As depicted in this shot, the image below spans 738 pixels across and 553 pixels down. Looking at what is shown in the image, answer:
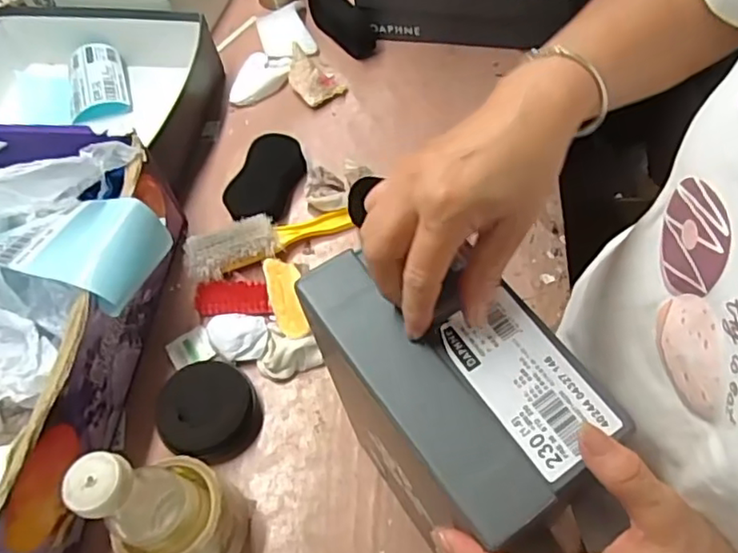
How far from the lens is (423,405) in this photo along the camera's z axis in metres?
0.32

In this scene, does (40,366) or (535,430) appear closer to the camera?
(535,430)

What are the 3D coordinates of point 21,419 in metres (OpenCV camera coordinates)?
(-0.319, 0.132, 0.616)

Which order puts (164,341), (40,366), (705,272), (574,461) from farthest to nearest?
(164,341) > (40,366) > (574,461) > (705,272)

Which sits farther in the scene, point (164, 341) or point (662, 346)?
point (164, 341)

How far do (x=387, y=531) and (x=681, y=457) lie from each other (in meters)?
0.33

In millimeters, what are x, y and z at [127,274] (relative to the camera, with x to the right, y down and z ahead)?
(-215, -3, 584)

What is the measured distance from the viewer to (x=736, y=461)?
242mm

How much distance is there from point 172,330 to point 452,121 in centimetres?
43.3

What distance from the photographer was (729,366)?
0.24 meters

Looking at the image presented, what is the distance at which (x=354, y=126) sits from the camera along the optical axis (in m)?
0.82

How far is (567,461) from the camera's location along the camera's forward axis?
296 mm

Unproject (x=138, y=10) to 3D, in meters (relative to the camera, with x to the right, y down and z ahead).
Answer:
(-0.298, -0.347, 0.832)

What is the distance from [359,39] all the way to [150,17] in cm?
28.3

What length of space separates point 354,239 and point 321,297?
393 millimetres

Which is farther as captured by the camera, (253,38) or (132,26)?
(253,38)

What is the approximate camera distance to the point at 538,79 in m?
0.31

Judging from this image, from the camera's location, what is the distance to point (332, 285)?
359mm

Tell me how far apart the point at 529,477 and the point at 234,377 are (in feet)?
1.30

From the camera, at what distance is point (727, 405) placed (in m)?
0.25

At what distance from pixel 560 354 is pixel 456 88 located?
578 millimetres

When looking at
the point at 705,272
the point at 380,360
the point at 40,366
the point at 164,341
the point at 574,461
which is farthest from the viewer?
the point at 164,341

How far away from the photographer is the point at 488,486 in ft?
0.97
